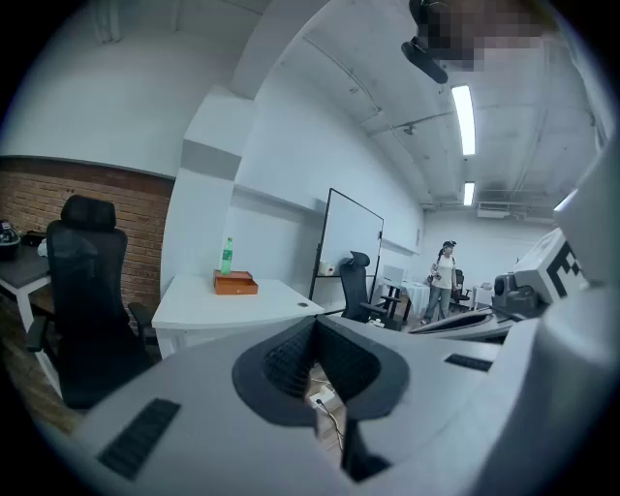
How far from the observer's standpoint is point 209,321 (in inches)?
17.90

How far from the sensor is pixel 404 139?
1.850m

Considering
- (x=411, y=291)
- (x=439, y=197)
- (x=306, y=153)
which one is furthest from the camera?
(x=439, y=197)

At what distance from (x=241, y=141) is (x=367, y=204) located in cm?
178.2

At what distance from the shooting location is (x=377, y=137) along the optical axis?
6.463ft

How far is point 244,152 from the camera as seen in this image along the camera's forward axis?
0.988 metres

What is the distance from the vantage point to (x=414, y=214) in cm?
351.6

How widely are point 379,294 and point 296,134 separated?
3.176 metres

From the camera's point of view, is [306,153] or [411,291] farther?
[411,291]

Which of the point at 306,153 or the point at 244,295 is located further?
the point at 306,153

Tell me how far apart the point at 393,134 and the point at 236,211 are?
2.365 metres

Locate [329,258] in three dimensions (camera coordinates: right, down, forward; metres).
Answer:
(0.181, 0.124, 1.464)

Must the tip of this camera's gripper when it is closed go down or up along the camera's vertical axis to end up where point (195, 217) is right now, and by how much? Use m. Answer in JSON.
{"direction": "up", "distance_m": 0.247}

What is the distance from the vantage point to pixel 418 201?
382.7 cm

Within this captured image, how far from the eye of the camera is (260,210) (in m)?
1.278

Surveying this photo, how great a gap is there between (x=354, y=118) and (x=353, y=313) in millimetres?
2603

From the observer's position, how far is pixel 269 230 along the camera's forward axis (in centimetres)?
135.8

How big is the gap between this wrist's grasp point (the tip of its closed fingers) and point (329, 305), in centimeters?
206.0

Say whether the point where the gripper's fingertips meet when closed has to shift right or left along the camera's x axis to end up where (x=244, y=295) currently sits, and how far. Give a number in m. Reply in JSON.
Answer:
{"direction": "left", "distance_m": 0.395}

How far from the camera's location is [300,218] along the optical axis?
1549 mm

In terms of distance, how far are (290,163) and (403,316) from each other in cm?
320.7

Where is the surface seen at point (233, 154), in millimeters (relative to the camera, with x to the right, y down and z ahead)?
(-511, -601, 800)

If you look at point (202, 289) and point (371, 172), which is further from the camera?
point (371, 172)

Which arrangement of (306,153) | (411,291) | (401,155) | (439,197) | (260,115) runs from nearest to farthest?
(260,115) < (306,153) < (411,291) < (401,155) < (439,197)

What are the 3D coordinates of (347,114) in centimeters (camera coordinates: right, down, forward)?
(50.5, -187.9, 164.3)

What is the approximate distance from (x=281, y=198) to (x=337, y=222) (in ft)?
2.010

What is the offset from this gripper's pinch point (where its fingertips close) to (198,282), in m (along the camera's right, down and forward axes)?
(-0.716, 0.174, 0.652)
